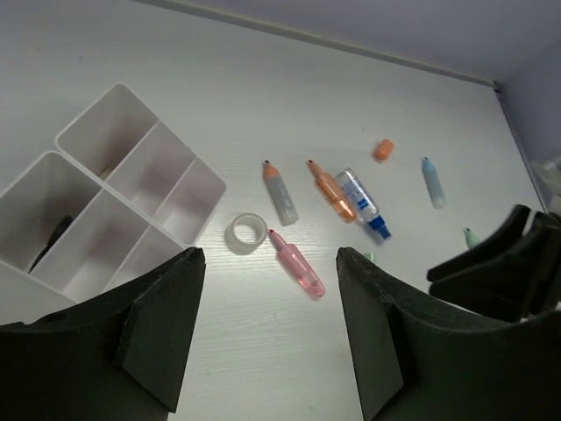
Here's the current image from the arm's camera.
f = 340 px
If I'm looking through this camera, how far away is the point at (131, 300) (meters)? around 0.087 m
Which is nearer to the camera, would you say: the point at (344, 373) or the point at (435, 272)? the point at (435, 272)
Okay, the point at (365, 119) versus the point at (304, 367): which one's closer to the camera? the point at (304, 367)
